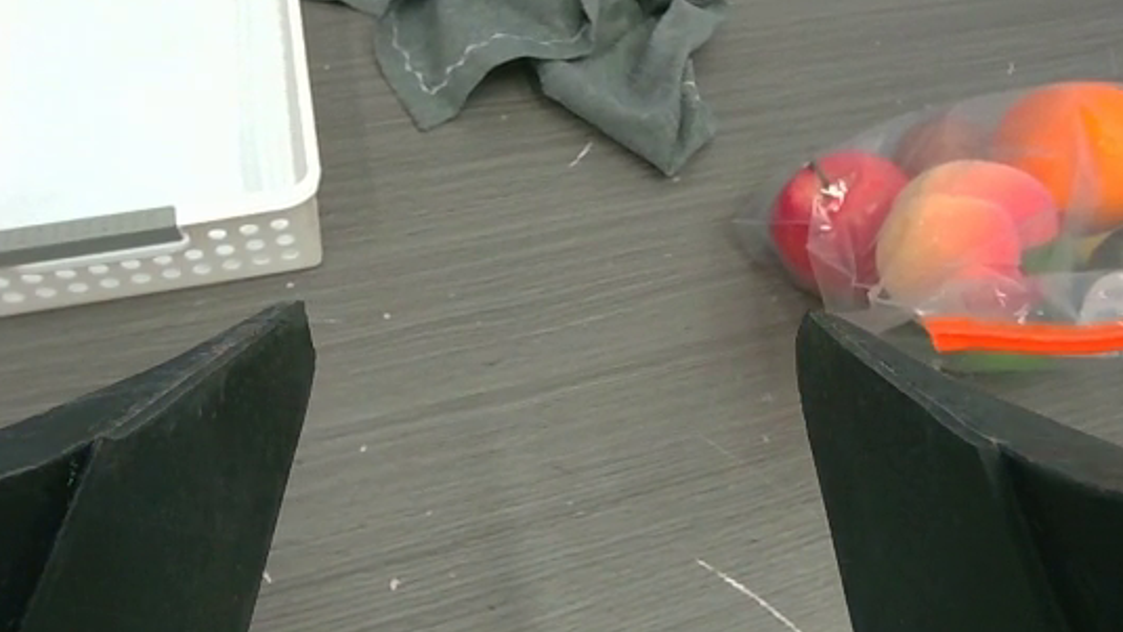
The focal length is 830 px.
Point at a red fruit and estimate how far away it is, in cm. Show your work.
Location: (828, 215)
Opposite edges: (810, 291), (852, 152)
Size in the image = √((852 − 810)² + (291 − 152)²) = 145 px
Physical size ≈ 7.9 cm
Depth = focal length × physical size ÷ size in the image = 830 × 7.9 ÷ 145 = 45.2 cm
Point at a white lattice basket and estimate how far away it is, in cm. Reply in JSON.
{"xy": [106, 139], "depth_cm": 47.2}
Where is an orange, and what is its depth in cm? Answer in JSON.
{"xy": [1084, 135], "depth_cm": 38.2}
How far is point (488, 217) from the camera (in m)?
0.484
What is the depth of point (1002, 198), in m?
0.362
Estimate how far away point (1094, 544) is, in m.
0.066
